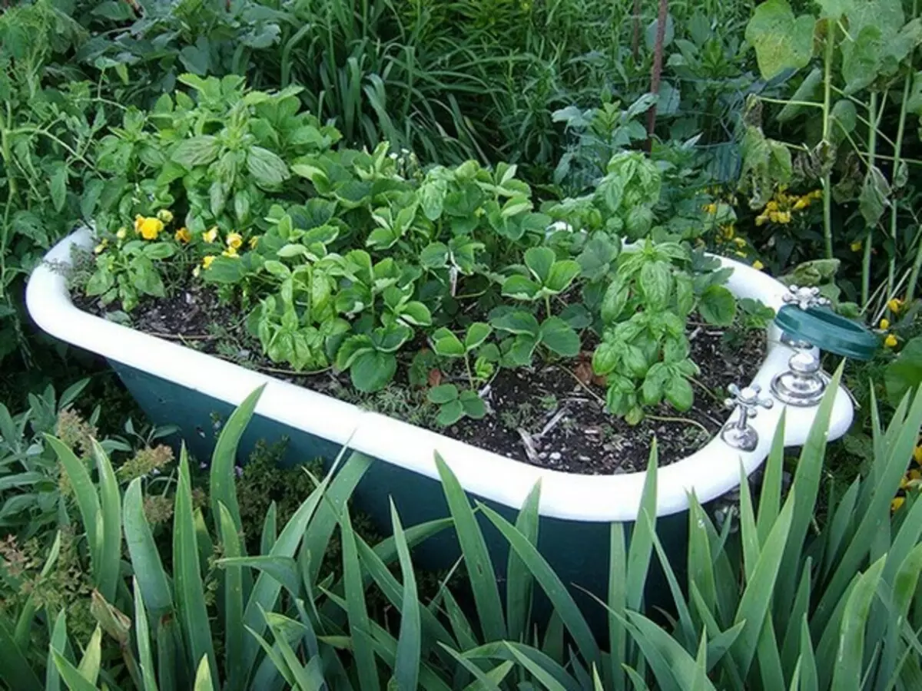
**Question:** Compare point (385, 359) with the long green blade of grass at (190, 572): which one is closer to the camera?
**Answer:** The long green blade of grass at (190, 572) is closest.

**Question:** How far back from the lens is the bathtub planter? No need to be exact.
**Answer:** Its depth is about 2.4m.

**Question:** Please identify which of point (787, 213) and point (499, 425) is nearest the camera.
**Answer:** Point (499, 425) is closer to the camera.

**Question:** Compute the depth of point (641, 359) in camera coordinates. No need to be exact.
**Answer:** The camera is 2.4m from point (641, 359).

